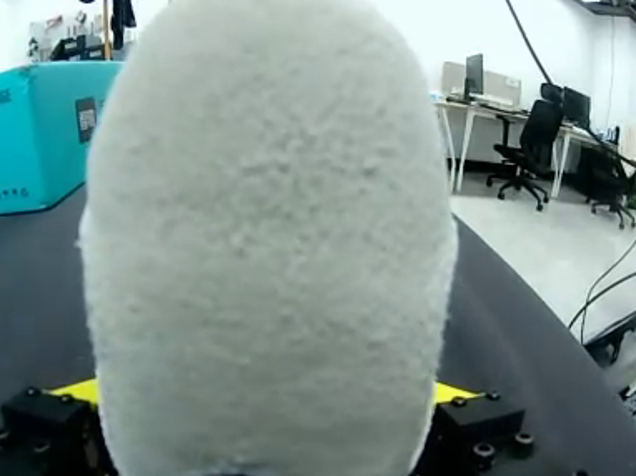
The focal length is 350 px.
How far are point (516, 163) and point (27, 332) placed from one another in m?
3.272

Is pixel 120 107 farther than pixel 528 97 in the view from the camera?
No

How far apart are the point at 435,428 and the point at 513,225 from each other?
8.782ft

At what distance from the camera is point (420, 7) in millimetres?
2784

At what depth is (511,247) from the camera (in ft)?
6.584

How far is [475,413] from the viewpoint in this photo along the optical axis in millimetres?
68

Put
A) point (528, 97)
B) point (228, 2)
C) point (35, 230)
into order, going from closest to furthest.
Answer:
1. point (228, 2)
2. point (35, 230)
3. point (528, 97)

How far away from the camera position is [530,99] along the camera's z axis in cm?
332.1

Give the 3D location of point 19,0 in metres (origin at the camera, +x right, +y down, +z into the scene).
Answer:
(-2.899, -2.580, 1.961)

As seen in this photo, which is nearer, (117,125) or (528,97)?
(117,125)

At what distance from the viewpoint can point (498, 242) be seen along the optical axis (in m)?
2.050

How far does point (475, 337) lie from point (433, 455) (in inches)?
4.32

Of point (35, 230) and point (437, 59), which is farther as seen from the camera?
point (437, 59)

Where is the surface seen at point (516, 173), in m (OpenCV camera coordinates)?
(1.993, -0.637, 3.038)

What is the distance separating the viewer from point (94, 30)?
229.9 centimetres

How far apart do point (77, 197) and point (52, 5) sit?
12.044 ft

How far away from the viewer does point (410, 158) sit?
0.164 feet

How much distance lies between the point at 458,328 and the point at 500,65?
13.256ft

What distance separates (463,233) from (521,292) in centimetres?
8.7

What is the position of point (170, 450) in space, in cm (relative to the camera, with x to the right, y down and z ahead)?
(-2.4, 3.7, 4.8)

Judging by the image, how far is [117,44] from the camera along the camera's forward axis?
2.031 metres

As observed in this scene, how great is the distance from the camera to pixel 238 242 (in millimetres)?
46

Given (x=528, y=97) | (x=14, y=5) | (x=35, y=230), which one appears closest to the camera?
(x=35, y=230)
